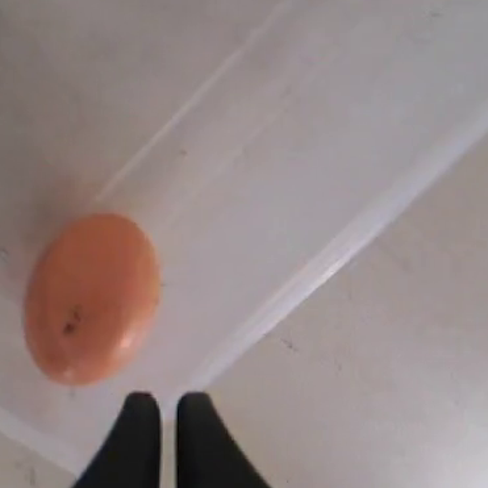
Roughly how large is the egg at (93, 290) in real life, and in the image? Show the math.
Actual size: about 5.6 cm
Opposite edges: (63, 383), (119, 215)
Size in the image = sqrt((119 - 63)^2 + (383 - 215)^2) = 177 px
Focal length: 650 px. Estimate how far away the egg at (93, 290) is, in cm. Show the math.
Distance = focal length * actual size / size in the image = 650 * 5.6 / 177 = 20.6 cm
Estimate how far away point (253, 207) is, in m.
0.243
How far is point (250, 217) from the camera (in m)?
0.245
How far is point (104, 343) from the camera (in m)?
0.199
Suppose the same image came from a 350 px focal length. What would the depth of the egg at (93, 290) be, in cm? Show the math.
Distance = focal length * actual size / size in the image = 350 * 5.6 / 177 = 11.1 cm
